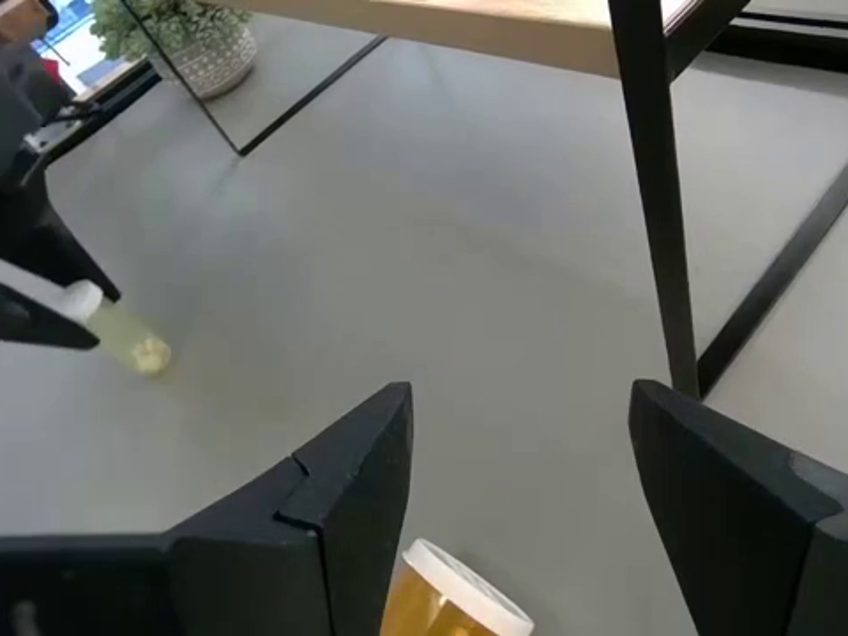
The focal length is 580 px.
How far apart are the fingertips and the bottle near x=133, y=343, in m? I'd put it at 0.294 meters.
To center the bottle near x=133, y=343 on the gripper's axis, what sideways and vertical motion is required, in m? Move 0.204 meters left and 0.072 meters down.
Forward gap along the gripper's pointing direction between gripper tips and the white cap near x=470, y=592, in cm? 3.5 centimeters forward.
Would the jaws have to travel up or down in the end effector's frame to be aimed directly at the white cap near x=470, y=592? Move the gripper down.
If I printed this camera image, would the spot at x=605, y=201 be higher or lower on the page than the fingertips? The spot at x=605, y=201 is higher in the camera image.
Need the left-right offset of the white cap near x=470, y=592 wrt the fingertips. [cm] 1.3 centimeters left.
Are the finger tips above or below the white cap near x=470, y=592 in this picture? The finger tips appear above the white cap near x=470, y=592 in the picture.
